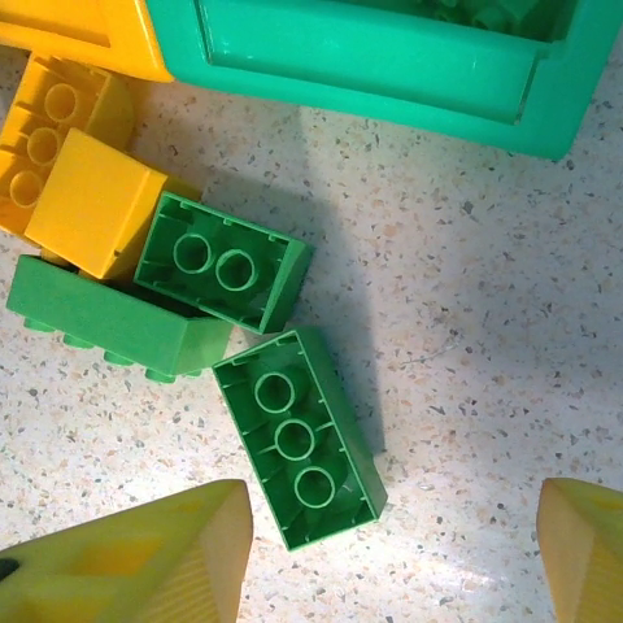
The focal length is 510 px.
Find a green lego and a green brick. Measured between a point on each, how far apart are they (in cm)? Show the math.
Green lego: at (308, 451), depth ≈ 15.8 cm
Green brick: at (140, 327), depth ≈ 15.6 cm
Difference across the image ≈ 6.4 cm
Depth difference = 15.8 - 15.6 = 0.2 cm
Straight-line distance = √(difference across the image² + depth difference²) = √(6.4² + 0.2²) = 6.4 cm
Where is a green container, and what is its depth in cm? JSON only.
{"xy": [492, 72], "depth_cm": 12.8}
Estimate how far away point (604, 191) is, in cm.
16.2
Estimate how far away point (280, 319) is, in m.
0.171
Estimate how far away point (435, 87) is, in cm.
13.4
